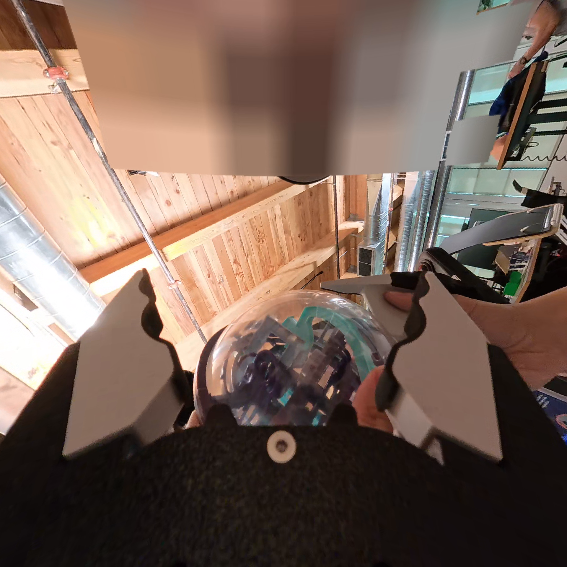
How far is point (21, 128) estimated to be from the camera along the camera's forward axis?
5.073 ft

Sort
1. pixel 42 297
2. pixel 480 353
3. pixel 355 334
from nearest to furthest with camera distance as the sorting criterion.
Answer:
pixel 480 353
pixel 355 334
pixel 42 297

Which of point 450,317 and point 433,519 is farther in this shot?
point 450,317

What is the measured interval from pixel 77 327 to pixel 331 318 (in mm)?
1800

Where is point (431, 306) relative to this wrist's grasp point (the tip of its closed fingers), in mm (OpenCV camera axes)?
(59, 24, -57)

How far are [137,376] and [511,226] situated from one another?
1.518 m

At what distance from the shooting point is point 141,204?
217.1 centimetres

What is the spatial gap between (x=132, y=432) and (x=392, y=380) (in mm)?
68

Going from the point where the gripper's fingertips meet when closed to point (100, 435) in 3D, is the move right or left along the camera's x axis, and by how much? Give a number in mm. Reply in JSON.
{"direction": "left", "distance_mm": 43}

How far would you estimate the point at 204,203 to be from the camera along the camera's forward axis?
2585mm

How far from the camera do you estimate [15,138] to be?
1546 mm

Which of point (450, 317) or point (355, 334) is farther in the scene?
point (355, 334)

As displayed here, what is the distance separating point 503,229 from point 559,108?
413.3cm

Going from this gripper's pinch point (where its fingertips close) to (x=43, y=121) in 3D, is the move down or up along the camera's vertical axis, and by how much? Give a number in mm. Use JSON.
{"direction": "up", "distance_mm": 1081}

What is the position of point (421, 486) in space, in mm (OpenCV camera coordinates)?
(26, 38, 45)

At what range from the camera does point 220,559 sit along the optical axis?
3.7 cm

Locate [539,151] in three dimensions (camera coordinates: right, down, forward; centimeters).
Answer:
(505.7, -260.3, 469.6)

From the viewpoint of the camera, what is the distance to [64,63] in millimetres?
1350

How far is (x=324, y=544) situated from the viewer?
1.51 inches

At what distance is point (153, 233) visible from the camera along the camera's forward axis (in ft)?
7.603

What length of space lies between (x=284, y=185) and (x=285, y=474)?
319.8cm

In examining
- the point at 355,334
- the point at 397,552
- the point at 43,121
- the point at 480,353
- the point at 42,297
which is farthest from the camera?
the point at 43,121

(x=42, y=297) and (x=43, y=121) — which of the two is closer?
(x=42, y=297)

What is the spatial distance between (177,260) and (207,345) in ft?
8.611

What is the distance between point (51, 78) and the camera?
4.064 feet

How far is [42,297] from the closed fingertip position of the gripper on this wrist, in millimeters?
1730

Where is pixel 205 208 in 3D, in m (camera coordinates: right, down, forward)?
(-0.858, -0.825, 2.622)
